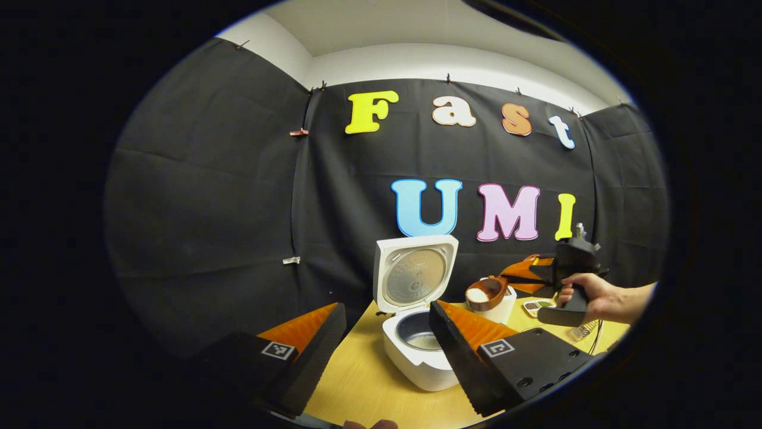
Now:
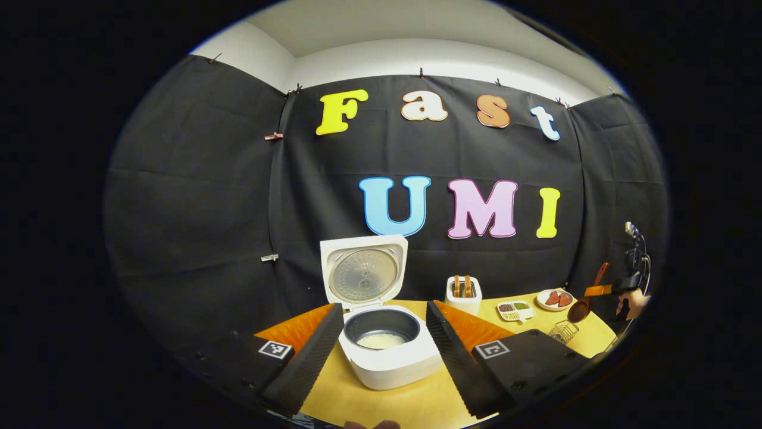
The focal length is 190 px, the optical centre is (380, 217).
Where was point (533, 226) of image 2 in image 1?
[552, 229]
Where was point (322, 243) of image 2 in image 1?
[380, 242]
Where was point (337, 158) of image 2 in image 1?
[367, 158]
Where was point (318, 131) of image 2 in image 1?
[347, 129]
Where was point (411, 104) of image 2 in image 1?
[440, 109]
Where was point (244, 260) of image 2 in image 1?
[264, 262]
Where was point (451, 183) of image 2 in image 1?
[481, 187]
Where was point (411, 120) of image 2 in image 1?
[441, 124]
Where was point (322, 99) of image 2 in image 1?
[351, 97]
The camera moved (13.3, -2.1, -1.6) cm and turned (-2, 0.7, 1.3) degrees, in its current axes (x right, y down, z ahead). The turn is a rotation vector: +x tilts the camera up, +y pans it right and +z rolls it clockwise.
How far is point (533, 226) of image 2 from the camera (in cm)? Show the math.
Match in image 1: (552, 229)
Lens distortion: too large to triangulate
Depth ≈ 72.9 cm
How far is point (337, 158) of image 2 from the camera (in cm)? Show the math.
Match in image 1: (367, 158)
Lens distortion: too large to triangulate
Depth ≈ 87.0 cm
